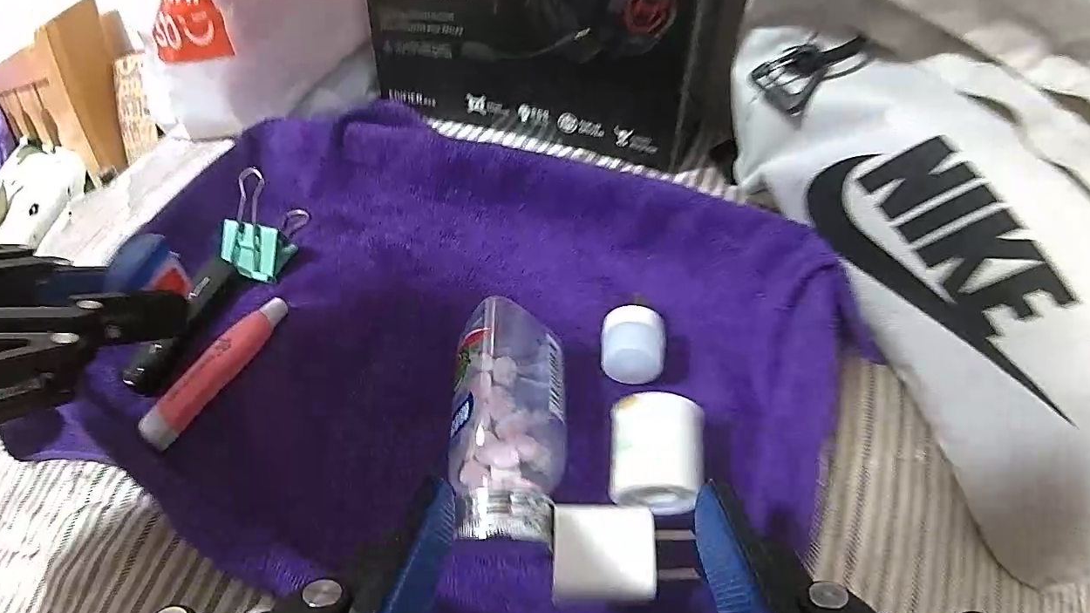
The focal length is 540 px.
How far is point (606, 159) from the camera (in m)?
0.308
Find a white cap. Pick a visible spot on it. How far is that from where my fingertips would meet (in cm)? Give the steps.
Where the fingertips would meet: at (578, 501), depth ≈ 12.9 cm
White cap: at (634, 342), depth ≈ 19.3 cm
Ahead = object depth - fingertip depth = 19.3 - 12.9 = 6.4 cm
Right of the fingertips ≈ 2.1 cm
Down from the fingertips ≈ -4.1 cm
Straight-line distance = √(ahead² + right² + down²) = √(6.4² + 2.1² + (-4.1)²) = 7.9 cm
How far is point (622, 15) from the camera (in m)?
0.235
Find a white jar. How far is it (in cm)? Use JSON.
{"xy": [655, 448], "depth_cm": 16.1}
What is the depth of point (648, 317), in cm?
19.8
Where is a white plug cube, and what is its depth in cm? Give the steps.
Pixel: (605, 555)
Edge pixels: (552, 554), (656, 554)
Apparent span = 656 - 552 = 104 px
Real span ≈ 2.9 cm
Depth = focal length · real span / apparent span = 540 · 2.9 / 104 = 15.1 cm
